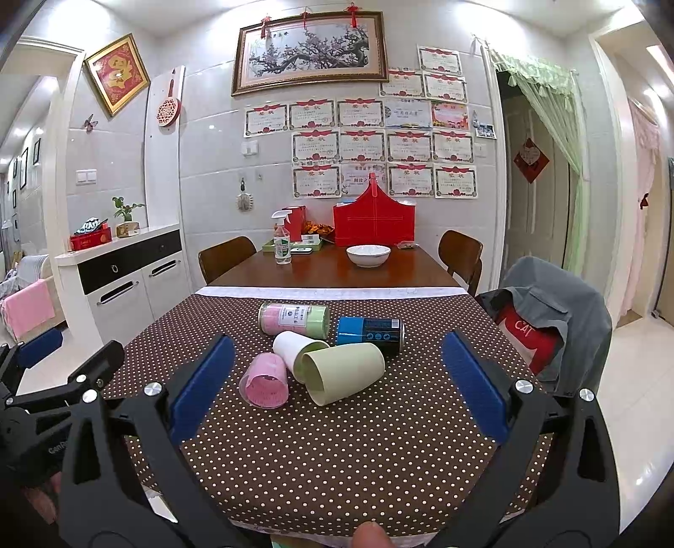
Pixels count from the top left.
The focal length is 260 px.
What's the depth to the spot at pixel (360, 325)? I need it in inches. 17.0 in
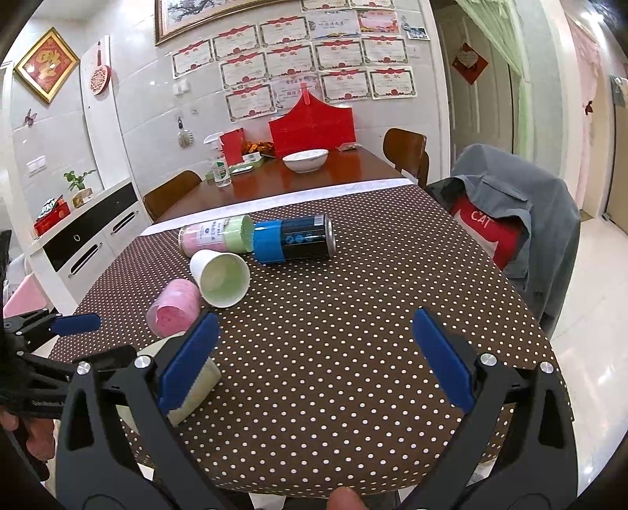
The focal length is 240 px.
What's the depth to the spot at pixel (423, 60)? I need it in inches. 40.9 in
